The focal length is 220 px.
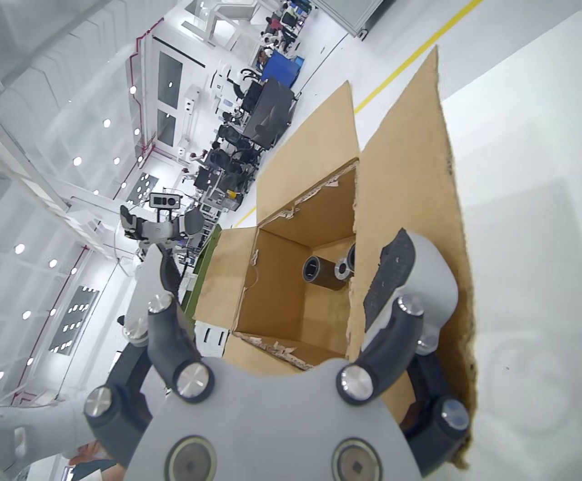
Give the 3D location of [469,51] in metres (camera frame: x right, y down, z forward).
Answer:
(1.009, -0.978, 1.032)

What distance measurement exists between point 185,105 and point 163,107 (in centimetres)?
83.2

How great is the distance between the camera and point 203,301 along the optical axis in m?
0.515

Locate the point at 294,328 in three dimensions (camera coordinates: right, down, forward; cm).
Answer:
(2.4, 20.9, 47.2)

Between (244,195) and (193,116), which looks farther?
(193,116)

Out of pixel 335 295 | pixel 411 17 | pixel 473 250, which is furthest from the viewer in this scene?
pixel 411 17

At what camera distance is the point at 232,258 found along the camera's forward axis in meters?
0.491

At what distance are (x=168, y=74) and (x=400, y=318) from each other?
8.137 meters

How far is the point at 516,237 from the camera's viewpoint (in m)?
0.215

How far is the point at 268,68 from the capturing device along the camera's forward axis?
418.6cm

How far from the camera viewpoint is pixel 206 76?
5.842 meters

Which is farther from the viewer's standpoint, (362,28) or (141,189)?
(141,189)

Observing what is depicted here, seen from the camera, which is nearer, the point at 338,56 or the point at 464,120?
the point at 464,120

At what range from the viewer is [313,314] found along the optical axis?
0.459 m

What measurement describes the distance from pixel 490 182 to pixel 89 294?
8025mm

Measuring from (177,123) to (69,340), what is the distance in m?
6.659

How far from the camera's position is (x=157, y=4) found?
417.9 cm

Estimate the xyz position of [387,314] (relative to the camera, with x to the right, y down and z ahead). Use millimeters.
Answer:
(36, 28, 74)

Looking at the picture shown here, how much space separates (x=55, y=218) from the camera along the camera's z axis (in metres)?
5.090

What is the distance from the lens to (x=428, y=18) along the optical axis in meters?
1.412

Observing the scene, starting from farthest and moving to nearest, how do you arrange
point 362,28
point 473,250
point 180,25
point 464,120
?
point 180,25 > point 362,28 > point 464,120 > point 473,250

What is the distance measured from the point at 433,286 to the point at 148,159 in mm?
8622

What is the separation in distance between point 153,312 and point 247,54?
23.511 feet
